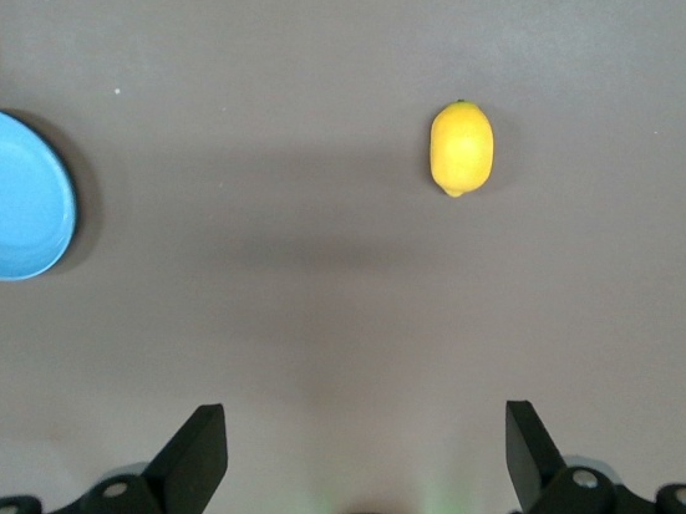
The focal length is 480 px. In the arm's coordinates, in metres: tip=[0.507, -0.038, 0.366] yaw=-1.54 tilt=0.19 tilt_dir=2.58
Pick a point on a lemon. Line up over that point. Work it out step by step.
Lemon: pixel (462, 137)
Spot straight below the gripper: (420, 199)
Offset right in the picture ~ 0.041 m
Offset up in the picture ~ 0.071 m
Picture right, in the arm's axes = (cos(yaw), sin(yaw)) = (cos(-1.54), sin(-1.54)) = (0.031, -1.000)
Picture up, in the arm's axes = (-sin(yaw), cos(yaw)) = (1.000, 0.031)
Move = offset right * picture right + offset up * picture up = 0.041 * (0.031, -1.000) + 0.071 * (1.000, 0.031) = (0.072, -0.039) m
Target = tip + move = (0.507, -0.038) + (0.072, -0.039) = (0.579, -0.077) m
Distance to move = sqrt(0.072**2 + (-0.039)**2) = 0.082 m
Lined up to begin with (within 0.02 m)? 0.082 >= 0.02, so no
